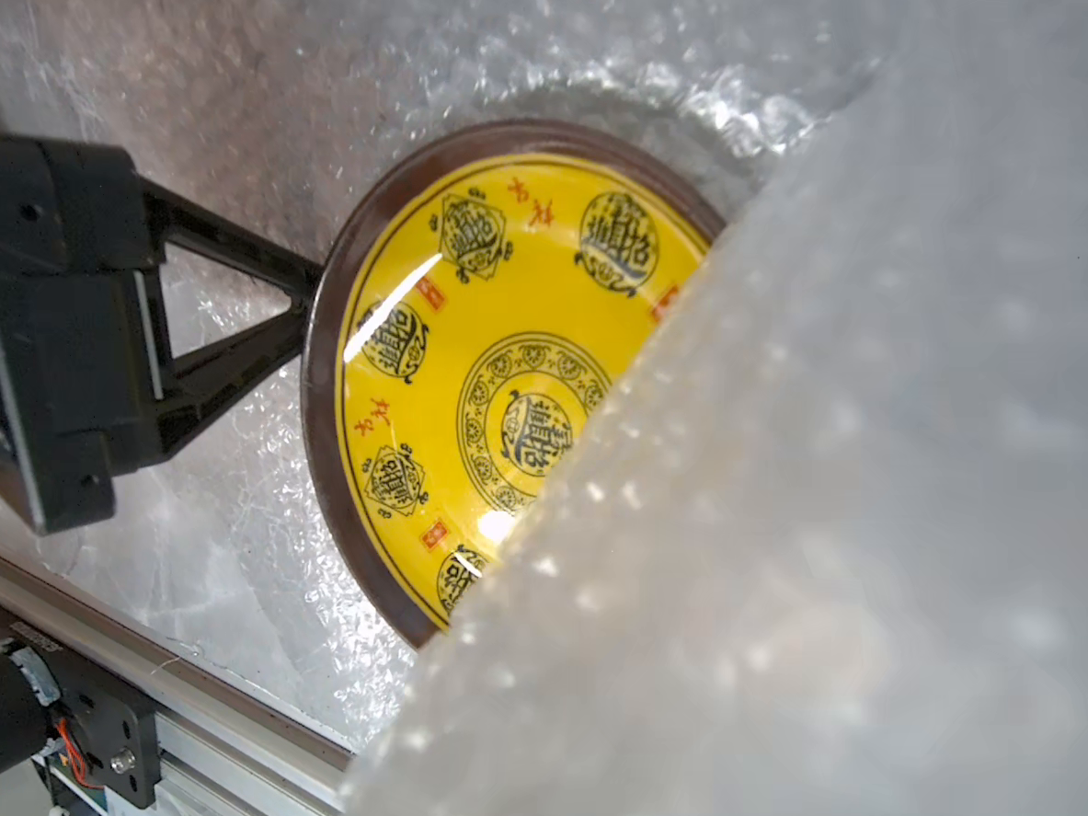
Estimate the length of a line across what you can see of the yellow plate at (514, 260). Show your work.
Actual size ≈ 13.7 cm
Opposite edges: (330, 524), (598, 133)
Size in pixels = √((598 − 330)² + (524 − 133)²) = 474 px
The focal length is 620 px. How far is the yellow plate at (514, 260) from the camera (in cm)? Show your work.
Depth = focal length × actual size ÷ size in pixels = 620 × 13.7 ÷ 474 = 17.9 cm
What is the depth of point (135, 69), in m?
0.227
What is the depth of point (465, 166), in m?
0.168
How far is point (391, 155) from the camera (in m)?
0.191
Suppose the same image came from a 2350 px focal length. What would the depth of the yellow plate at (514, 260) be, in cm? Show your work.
Depth = focal length × actual size ÷ size in pixels = 2350 × 13.7 ÷ 474 = 67.9 cm
